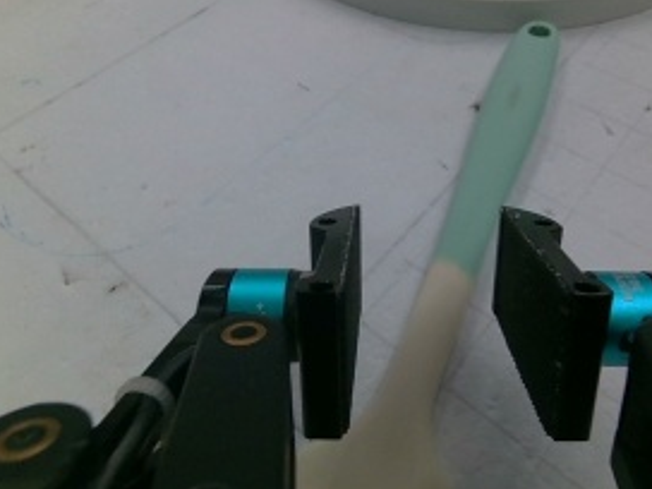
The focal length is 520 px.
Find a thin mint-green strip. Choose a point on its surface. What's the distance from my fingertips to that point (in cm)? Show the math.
Where the fingertips would meet: at (423, 260), depth ~ 11.4 cm
Thin mint-green strip: at (511, 113), depth ~ 15.1 cm
Forward = object depth - fingertip depth = 15.1 - 11.4 = 3.7 cm
Right of the fingertips ~ 2.9 cm
Down from the fingertips ~ -4.0 cm
Total distance = sqrt(forward**2 + right**2 + down**2) = sqrt(3.7**2 + 2.9**2 + (-4.0)**2) = 6.2 cm
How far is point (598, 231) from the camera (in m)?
0.13
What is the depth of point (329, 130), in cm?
15.9
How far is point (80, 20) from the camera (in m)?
0.20
